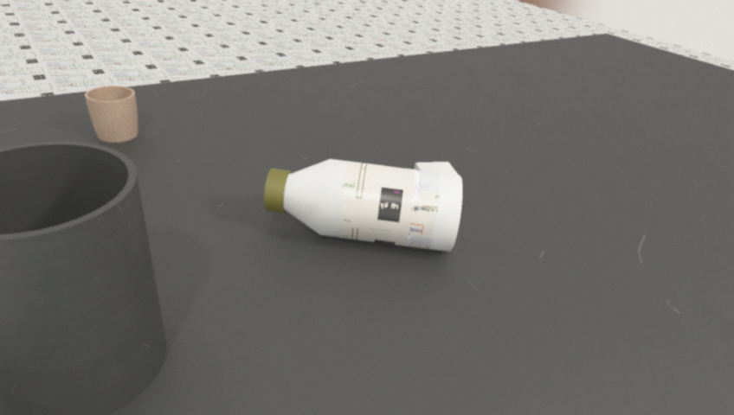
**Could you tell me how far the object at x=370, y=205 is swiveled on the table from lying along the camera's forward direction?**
89°

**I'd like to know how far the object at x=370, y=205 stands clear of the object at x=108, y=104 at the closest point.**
16.8 cm

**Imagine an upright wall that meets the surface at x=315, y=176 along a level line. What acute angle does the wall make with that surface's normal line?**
37°

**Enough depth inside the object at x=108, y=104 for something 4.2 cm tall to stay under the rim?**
No

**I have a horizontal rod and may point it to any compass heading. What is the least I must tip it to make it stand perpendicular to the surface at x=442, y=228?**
8°

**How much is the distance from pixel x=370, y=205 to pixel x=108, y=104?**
25.4 cm

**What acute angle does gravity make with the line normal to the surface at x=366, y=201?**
56°

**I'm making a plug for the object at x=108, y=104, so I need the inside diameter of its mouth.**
3.5 cm

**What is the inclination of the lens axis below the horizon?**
33°

